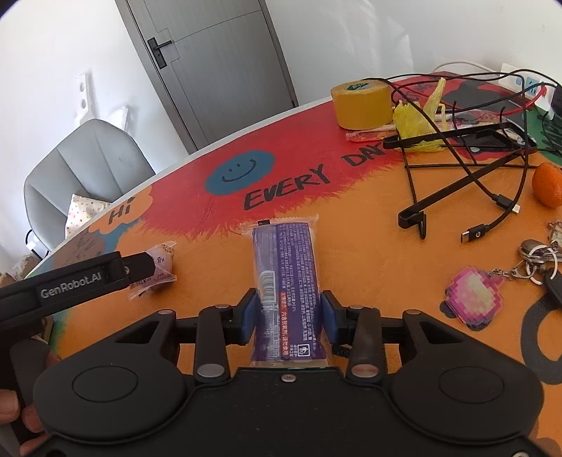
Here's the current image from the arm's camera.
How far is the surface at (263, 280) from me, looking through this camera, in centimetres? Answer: 13.7 cm.
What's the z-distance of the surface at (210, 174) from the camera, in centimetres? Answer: 33.9 cm.
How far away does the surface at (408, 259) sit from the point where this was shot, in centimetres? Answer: 17.1 cm.
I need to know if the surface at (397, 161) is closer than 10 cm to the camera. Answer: Nope.
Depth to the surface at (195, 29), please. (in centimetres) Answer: 118.9 cm.
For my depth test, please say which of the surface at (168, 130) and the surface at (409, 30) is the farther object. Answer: The surface at (168, 130).
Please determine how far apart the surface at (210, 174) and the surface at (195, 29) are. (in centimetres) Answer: 153.2 cm.
